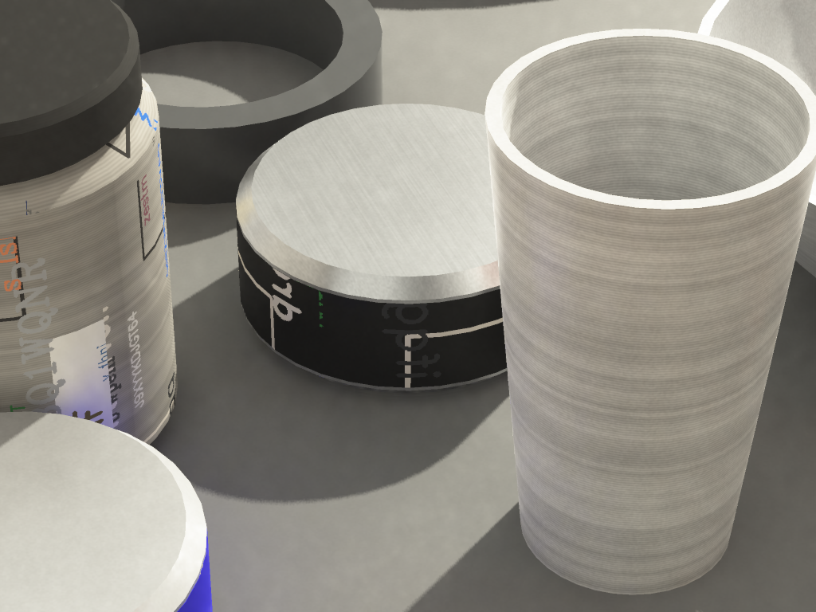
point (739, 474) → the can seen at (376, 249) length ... 10.7 centimetres.
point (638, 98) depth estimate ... 52.5 centimetres.
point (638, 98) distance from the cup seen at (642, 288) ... 6.2 centimetres.
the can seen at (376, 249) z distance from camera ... 58.3 centimetres.
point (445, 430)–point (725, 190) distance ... 9.8 centimetres.
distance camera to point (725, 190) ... 52.8 centimetres.
